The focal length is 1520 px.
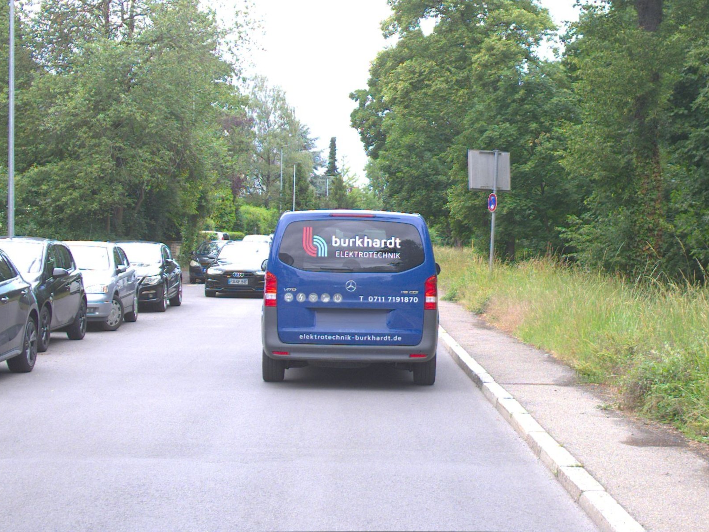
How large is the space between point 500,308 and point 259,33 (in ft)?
91.2

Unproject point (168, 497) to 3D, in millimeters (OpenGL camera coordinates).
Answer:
(-1095, -1354, -8969)

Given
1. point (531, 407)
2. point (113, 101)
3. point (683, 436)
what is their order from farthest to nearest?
1. point (113, 101)
2. point (531, 407)
3. point (683, 436)

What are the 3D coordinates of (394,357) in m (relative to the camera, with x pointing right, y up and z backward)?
(0.40, -0.90, -15.00)

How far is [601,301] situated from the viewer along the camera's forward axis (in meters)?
21.0

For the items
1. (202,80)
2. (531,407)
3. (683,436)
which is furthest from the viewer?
(202,80)

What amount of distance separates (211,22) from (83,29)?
477cm

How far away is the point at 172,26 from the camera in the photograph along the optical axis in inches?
1962

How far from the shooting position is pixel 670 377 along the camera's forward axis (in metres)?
13.0

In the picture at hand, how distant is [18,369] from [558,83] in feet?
134

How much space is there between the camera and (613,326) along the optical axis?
18574 millimetres

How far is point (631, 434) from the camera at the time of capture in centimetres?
1206

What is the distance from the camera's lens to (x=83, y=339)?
2234 centimetres

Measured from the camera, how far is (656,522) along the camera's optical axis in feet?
26.3

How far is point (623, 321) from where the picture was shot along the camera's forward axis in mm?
18078

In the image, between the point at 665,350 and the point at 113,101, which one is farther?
the point at 113,101

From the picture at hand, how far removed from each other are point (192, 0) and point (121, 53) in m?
3.51

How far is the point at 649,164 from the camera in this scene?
28.3m

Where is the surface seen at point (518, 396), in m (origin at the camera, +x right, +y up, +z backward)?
(1.58, -1.25, -14.62)

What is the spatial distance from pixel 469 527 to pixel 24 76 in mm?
47653

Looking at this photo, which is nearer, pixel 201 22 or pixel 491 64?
pixel 201 22

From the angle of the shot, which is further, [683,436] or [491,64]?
[491,64]

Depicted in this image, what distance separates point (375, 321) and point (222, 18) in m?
42.4
